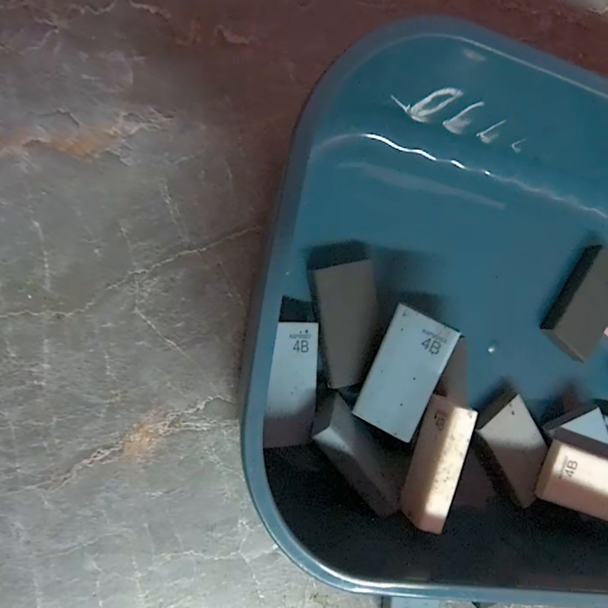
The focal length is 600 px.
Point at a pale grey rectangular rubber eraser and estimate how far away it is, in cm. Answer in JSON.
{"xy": [289, 406], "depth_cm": 22.5}
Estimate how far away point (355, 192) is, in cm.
23.4
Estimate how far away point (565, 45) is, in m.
0.261
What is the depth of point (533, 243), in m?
0.264
